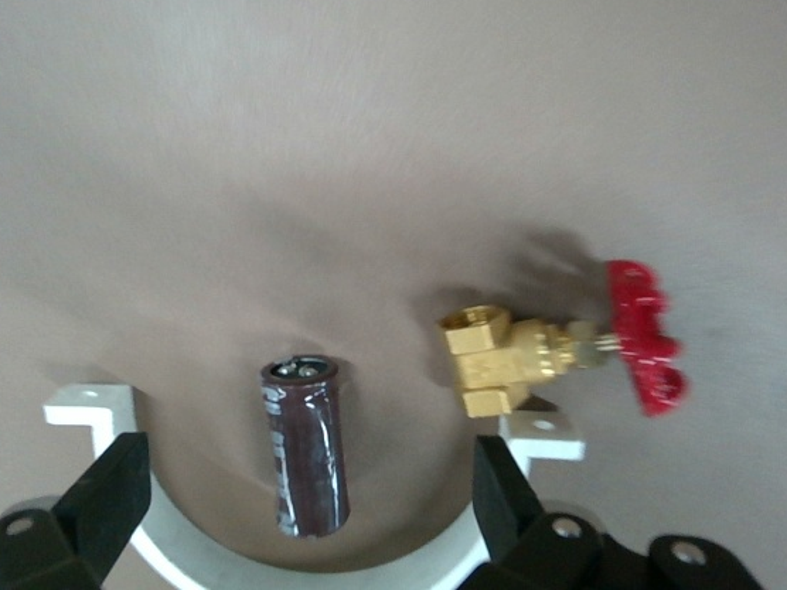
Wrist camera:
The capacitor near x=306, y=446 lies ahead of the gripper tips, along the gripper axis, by one inch.
